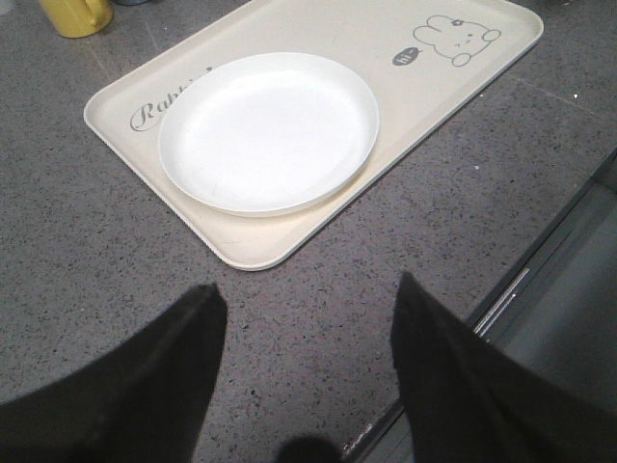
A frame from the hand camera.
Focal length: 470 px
The surface at (413,282) appears at a camera distance of 114 millimeters.
The surface at (345,19) appears at a camera distance of 498 millimeters.
The surface at (497,199) appears at a camera distance of 349 millimeters.
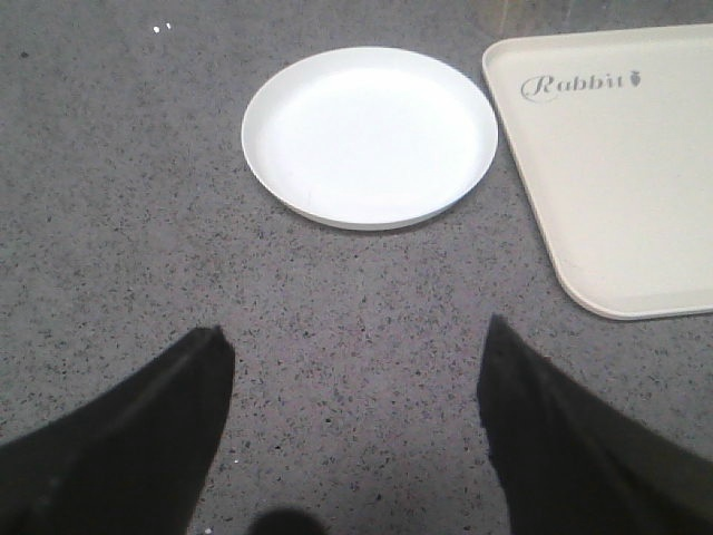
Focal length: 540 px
The surface at (13,198) appears at a camera distance of 388 millimeters.
The surface at (31,363) appears at a camera distance of 314 millimeters.
The surface at (217,133) appears at a camera distance of 424 millimeters.
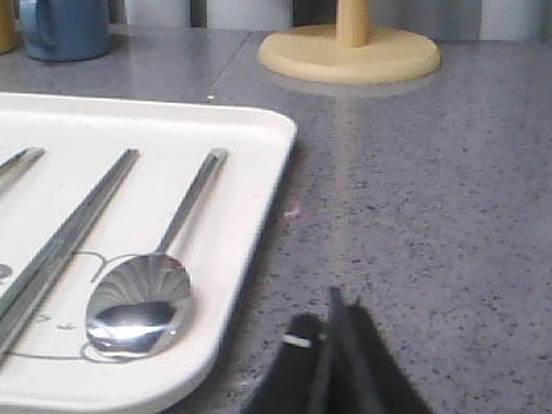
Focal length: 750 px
The surface at (342,396) appears at a camera distance of 90 millimeters.
The surface at (485,230) appears at a camera distance of 348 millimeters.
The surface at (206,296) appears at a camera distance of 301 millimeters.
